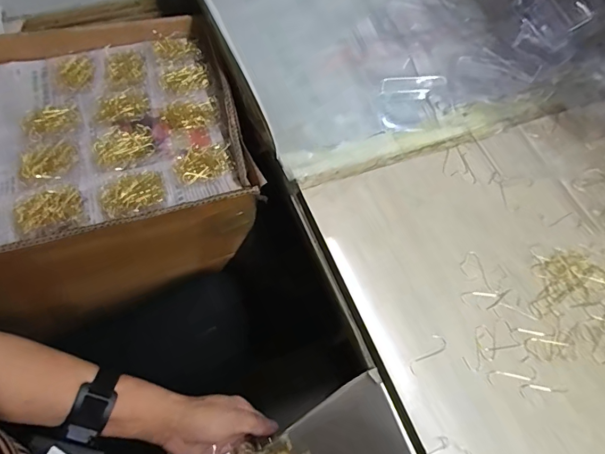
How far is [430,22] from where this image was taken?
53.5 cm

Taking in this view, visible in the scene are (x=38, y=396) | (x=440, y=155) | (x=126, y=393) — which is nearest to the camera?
(x=38, y=396)

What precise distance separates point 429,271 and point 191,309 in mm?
370

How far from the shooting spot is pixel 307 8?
22.15 inches

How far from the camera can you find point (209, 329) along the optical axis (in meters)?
0.639

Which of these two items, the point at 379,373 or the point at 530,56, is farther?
the point at 530,56

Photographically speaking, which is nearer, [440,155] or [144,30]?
[440,155]

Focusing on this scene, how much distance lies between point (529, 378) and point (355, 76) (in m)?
0.354

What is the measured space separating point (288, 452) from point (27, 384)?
248mm

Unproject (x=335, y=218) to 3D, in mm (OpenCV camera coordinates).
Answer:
(30, -9, 425)

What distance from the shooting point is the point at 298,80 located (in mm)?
506

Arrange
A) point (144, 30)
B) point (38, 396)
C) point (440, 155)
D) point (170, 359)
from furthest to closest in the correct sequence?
point (170, 359), point (144, 30), point (440, 155), point (38, 396)

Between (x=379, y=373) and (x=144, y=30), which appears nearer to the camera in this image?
(x=379, y=373)

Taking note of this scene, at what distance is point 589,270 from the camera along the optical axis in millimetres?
440

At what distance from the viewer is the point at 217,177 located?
46.1cm

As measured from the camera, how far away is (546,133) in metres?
0.515

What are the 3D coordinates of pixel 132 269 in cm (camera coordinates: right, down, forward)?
(-21.1, 5.2, 48.8)

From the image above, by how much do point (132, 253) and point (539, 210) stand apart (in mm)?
439

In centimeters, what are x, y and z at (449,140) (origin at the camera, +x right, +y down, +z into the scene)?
(16.1, -9.9, 49.4)

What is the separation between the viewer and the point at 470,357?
0.384 m

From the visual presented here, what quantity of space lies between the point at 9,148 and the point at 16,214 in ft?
0.332

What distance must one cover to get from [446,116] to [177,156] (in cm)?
31.6

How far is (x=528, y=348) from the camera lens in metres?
0.396
